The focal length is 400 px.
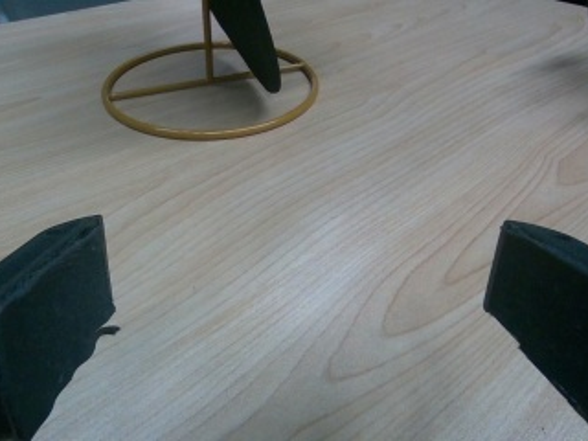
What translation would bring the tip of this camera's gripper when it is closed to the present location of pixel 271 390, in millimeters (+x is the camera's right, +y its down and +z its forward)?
(-8, 50, 20)

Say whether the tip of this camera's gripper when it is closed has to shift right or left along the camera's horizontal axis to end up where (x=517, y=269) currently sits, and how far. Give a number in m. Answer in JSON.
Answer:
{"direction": "right", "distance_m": 0.046}

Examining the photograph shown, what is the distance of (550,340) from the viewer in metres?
0.080

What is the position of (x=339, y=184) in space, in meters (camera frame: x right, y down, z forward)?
(0.024, -0.019, 0.217)

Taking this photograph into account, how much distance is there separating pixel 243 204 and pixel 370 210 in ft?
0.209

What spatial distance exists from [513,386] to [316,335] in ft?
0.223

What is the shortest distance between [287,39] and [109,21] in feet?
0.637

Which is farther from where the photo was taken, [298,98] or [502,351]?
[298,98]

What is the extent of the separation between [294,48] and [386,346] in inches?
11.61

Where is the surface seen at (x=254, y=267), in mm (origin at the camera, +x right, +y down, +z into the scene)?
(-17, 20, 172)

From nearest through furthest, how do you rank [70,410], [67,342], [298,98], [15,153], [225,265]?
[67,342] → [70,410] → [225,265] → [15,153] → [298,98]

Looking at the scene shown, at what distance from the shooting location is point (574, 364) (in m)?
0.076

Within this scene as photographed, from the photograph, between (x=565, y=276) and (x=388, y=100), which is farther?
(x=388, y=100)

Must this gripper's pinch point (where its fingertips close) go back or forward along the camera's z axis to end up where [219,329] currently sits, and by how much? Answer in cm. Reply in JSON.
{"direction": "forward", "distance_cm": 3.5}

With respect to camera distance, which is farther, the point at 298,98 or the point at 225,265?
the point at 298,98

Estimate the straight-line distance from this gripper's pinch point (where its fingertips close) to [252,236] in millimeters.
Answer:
75

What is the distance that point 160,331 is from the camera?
146 mm

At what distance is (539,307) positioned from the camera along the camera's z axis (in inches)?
3.22

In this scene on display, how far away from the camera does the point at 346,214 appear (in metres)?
0.200

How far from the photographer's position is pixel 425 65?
346mm

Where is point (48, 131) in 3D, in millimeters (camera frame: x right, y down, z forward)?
(-158, -58, 244)

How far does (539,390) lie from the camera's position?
0.462 feet

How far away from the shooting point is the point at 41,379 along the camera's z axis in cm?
6.3

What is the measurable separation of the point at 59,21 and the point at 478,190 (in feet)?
1.440

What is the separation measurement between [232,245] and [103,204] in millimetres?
73

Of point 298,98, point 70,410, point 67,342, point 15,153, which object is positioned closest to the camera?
point 67,342

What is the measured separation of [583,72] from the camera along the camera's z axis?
347 millimetres
